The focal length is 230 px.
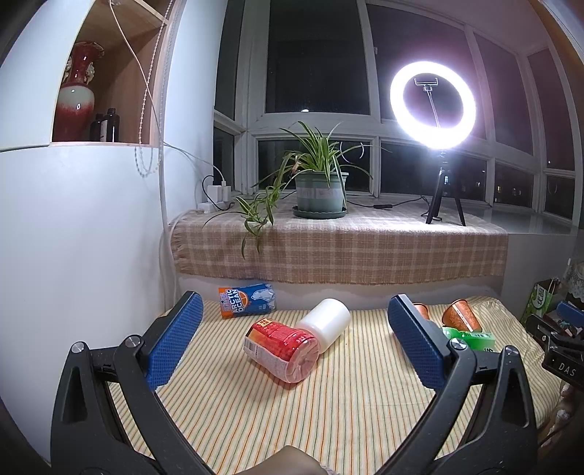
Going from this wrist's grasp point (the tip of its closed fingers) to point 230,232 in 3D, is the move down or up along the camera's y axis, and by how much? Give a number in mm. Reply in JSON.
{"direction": "up", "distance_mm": 33}

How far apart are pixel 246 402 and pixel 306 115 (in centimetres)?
121.0

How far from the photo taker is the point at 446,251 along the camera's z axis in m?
0.445

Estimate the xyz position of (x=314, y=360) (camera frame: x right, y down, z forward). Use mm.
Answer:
(34, 201, 309)

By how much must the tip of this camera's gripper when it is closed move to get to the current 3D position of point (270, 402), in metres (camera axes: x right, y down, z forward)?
(-0.032, 0.207, 0.119)

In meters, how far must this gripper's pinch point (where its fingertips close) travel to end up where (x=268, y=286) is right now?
0.371

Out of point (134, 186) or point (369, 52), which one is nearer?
point (134, 186)

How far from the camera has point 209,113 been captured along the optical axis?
676 millimetres

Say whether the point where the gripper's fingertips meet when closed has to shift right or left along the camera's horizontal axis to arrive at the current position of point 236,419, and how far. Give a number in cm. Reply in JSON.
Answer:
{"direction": "left", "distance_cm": 7.5}

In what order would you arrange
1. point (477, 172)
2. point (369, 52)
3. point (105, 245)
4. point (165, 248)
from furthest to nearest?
point (477, 172), point (369, 52), point (165, 248), point (105, 245)

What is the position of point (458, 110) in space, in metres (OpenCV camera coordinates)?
(0.452, -0.329, 0.422)

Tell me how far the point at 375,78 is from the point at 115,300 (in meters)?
1.438

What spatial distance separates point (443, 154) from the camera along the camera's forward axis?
0.482m

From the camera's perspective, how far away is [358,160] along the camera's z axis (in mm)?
1154

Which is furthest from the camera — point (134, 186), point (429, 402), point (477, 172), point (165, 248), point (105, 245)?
point (477, 172)

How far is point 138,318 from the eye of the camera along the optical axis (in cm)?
38.4

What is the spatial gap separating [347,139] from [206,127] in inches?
29.53

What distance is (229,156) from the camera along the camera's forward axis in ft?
3.627

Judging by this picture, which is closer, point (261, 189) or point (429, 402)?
point (429, 402)

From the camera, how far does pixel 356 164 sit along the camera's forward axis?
1.162 meters

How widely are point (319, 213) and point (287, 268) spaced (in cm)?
15.4

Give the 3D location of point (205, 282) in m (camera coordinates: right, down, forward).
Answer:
(-0.220, 0.128, 0.526)

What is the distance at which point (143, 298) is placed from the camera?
41.2cm

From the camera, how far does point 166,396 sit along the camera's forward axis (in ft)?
0.749

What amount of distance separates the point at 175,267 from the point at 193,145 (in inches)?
14.33

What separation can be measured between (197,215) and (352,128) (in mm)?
914

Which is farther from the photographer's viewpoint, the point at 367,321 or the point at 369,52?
the point at 369,52
